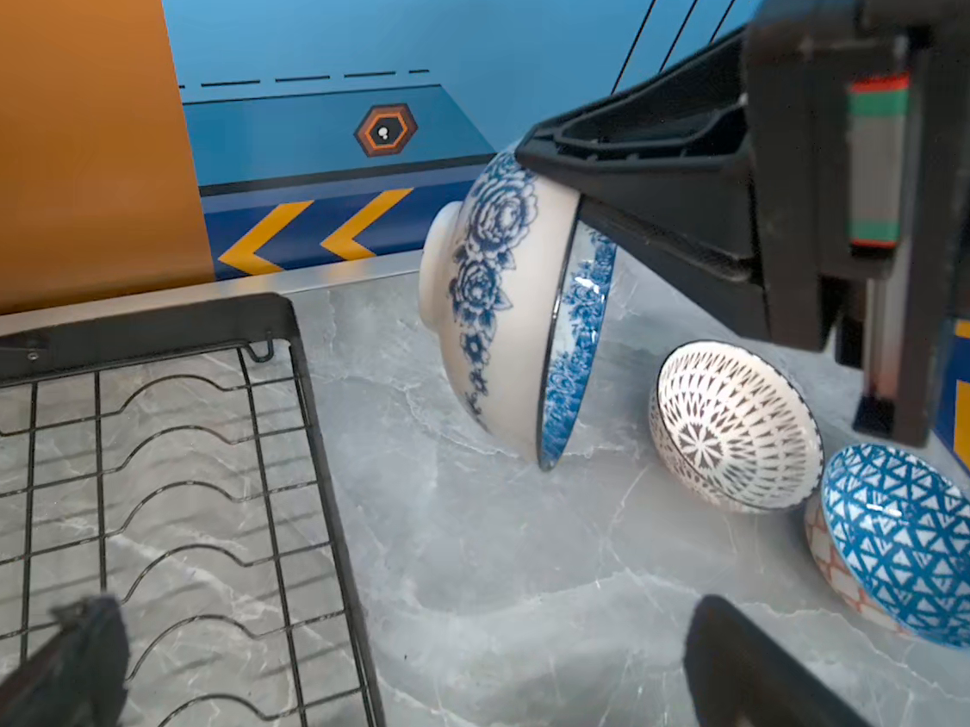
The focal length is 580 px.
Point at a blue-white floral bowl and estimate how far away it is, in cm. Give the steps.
Pixel: (514, 265)
Opposite edges: (478, 423), (540, 177)
Apparent size = √((540 − 478)² + (423 − 177)²) = 254 px
True size ≈ 7.5 cm
Distance = focal length × true size / apparent size = 580 × 7.5 / 254 = 17.1 cm
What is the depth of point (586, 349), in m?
0.251
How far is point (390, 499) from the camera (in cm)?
38.2
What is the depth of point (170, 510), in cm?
35.6
